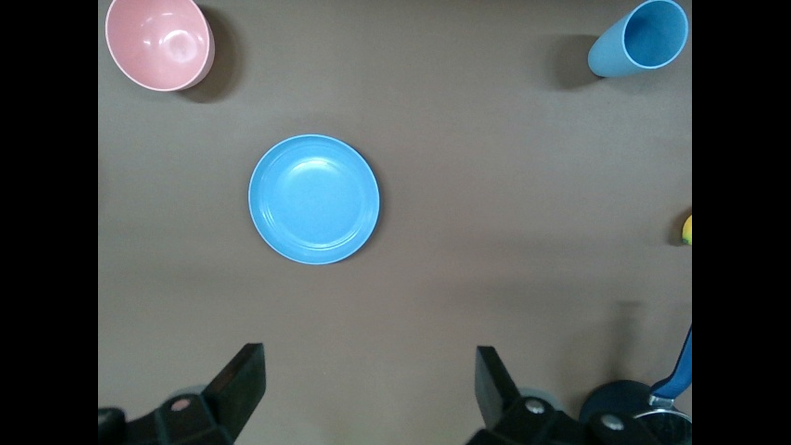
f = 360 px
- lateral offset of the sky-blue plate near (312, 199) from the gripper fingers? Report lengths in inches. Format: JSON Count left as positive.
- {"left_in": 4.6}
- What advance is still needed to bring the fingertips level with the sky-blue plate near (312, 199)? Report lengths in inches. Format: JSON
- {"value_in": 16.0}
